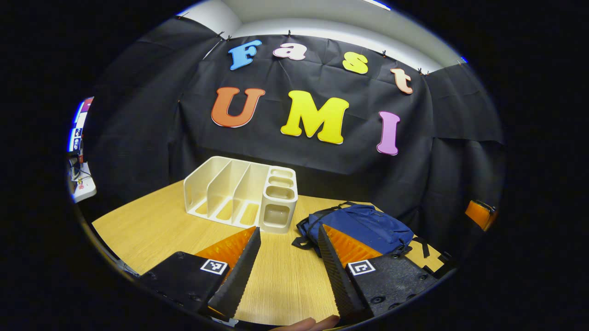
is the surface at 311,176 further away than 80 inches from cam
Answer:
No.
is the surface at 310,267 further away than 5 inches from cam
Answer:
Yes.
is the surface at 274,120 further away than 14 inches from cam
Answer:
Yes.
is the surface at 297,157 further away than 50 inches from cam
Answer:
No.
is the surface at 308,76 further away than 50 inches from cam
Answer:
No.
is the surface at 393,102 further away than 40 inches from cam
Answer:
No.
